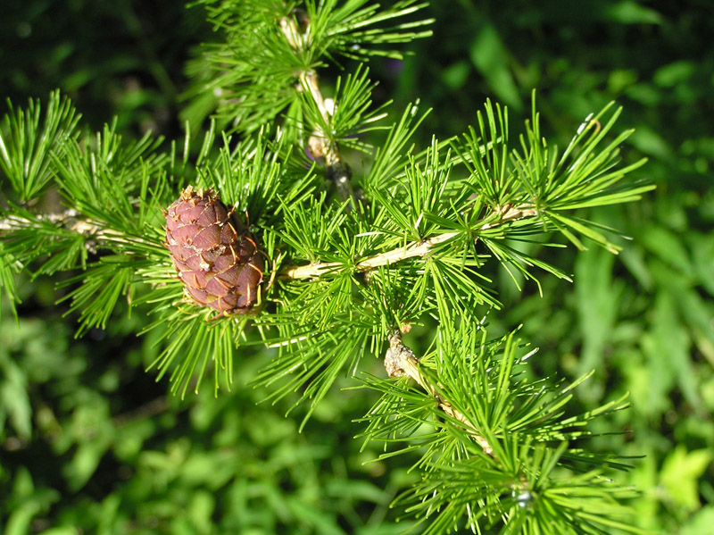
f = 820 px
Hey, how wide's the pine cone at pixel x=213, y=253, in centimetres?
-> 1.8 centimeters.
What's the length of the vector from the pine cone at pixel x=213, y=253 to the conifer twig at pixel x=409, y=248?
(A) 16.6 centimeters
(B) 4.3 centimeters
(C) 10.6 centimeters
(D) 6.8 centimeters
-> B
Quick question, how long is the pine cone at pixel x=213, y=253?
(A) 6.2 centimeters
(B) 3.0 centimeters
-> B
